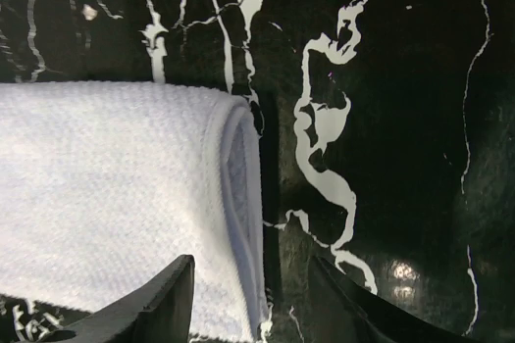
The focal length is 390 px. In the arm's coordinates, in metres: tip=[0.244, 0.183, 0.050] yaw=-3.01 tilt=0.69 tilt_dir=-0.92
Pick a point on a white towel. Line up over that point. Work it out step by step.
White towel: pixel (77, 186)
Spot straight below the gripper: (280, 237)
Gap right in the image ≈ -0.100 m
Gap up in the image ≈ 0.020 m
Image right, in the arm's axes = (cos(yaw), sin(yaw)) = (cos(-3.01), sin(-3.01)) = (-0.991, -0.131)
Image up, in the arm's axes = (-sin(yaw), cos(yaw)) = (0.131, -0.991)
Move = gap right · image right + gap up · image up = -0.100 · (-0.991, -0.131) + 0.020 · (0.131, -0.991) = (0.102, -0.007) m
Target = tip + move = (0.244, 0.183) + (0.102, -0.007) = (0.346, 0.176) m
Length of the move = √(0.102² + (-0.007)²) = 0.102 m
Lined up before the move (within 0.02 m)? 0.102 ≥ 0.02, so no
